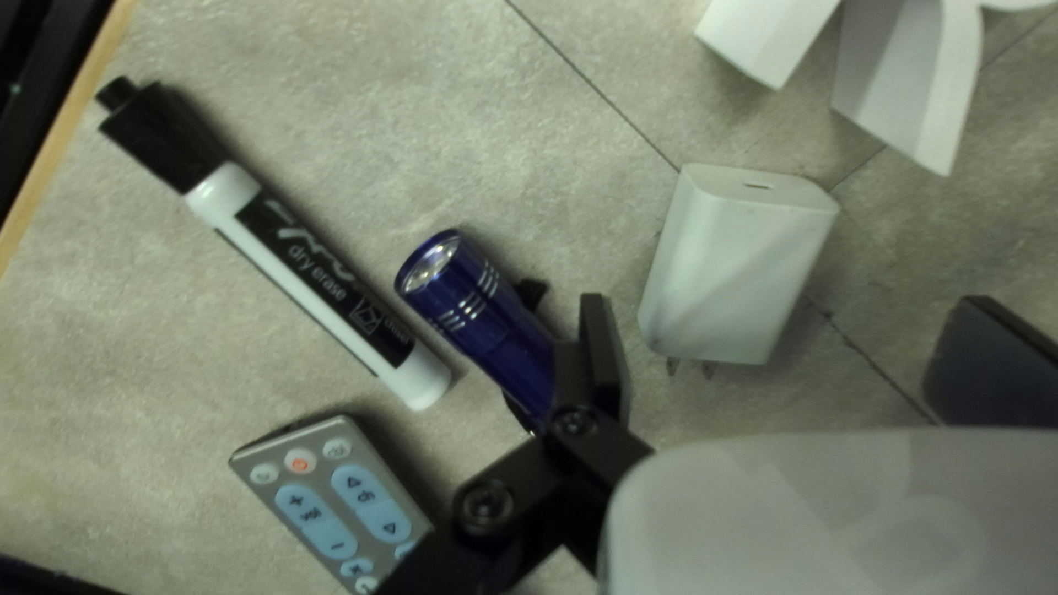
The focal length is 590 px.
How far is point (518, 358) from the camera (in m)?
0.174
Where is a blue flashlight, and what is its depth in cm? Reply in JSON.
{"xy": [475, 314], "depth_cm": 16.4}
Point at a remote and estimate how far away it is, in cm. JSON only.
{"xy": [331, 496], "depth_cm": 21.0}
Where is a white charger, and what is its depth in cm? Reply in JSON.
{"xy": [733, 270], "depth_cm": 15.8}
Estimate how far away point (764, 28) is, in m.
0.115
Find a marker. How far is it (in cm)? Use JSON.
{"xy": [309, 281], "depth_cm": 16.4}
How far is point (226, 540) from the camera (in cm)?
25.5
